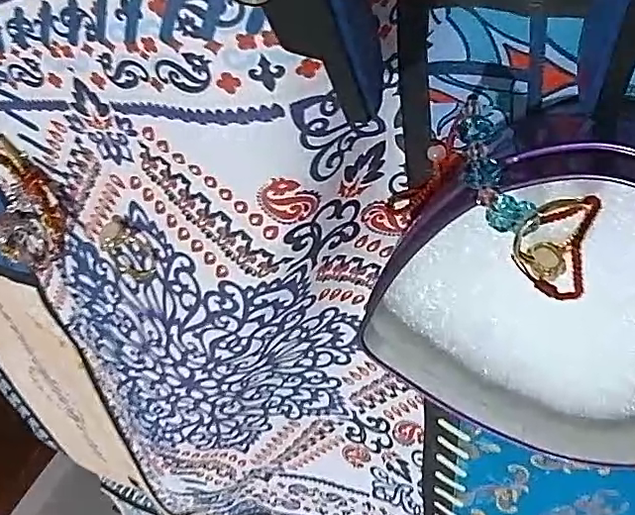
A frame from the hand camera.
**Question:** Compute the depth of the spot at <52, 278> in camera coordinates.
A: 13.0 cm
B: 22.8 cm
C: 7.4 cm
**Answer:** B: 22.8 cm

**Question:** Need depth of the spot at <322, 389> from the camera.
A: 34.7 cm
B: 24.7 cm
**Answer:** B: 24.7 cm

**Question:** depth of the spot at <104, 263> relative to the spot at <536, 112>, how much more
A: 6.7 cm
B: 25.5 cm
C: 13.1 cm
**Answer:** A: 6.7 cm

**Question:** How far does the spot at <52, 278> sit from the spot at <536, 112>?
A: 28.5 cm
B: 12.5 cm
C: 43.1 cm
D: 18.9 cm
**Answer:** D: 18.9 cm

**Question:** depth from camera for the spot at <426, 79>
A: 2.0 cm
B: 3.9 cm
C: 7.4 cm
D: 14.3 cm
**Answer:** D: 14.3 cm

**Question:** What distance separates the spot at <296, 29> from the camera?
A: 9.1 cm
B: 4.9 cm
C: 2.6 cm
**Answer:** A: 9.1 cm

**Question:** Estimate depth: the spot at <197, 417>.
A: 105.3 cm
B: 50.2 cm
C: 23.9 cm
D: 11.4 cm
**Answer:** C: 23.9 cm

